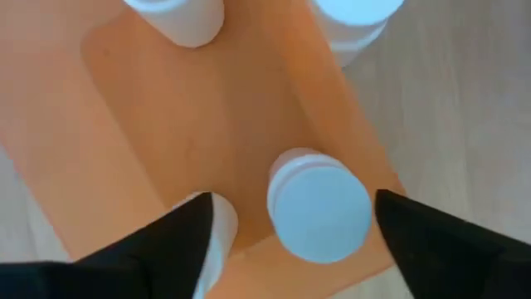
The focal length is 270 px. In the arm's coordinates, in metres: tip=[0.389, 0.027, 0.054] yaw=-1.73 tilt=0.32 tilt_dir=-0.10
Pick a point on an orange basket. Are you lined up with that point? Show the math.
Orange basket: at (207, 124)
Spot straight below the gripper: (292, 199)
Error right in the image ≈ -0.048 m
Error up in the image ≈ 0.035 m
Image right, in the arm's axes = (cos(yaw), sin(yaw)) = (cos(-1.73), sin(-1.73)) = (-0.159, -0.987)
Image up, in the arm's axes = (-sin(yaw), cos(yaw)) = (0.987, -0.159)
Move = error right × image right + error up × image up = -0.048 × (-0.159, -0.987) + 0.035 × (0.987, -0.159) = (0.042, 0.042) m
Target = tip + move = (0.389, 0.027) + (0.042, 0.042) = (0.431, 0.069) m
Distance to move = √(0.042² + 0.042²) = 0.059 m
Lined up (within 0.02 m)? 0.059 ≥ 0.02, so no
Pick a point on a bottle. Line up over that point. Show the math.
Bottle: at (357, 17)
Spot straight below the gripper: (292, 199)
Error right in the image ≈ 0.022 m
Error up in the image ≈ 0.067 m
Image right, in the arm's axes = (cos(yaw), sin(yaw)) = (cos(-1.73), sin(-1.73)) = (-0.159, -0.987)
Image up, in the arm's axes = (-sin(yaw), cos(yaw)) = (0.987, -0.159)
Move = error right × image right + error up × image up = 0.022 × (-0.159, -0.987) + 0.067 × (0.987, -0.159) = (0.063, -0.032) m
Target = tip + move = (0.389, 0.027) + (0.063, -0.032) = (0.452, -0.005) m
Distance to move = √(0.063² + (-0.032)²) = 0.071 m
Lined up already (within 0.02 m)? 0.071 ≥ 0.02, so no
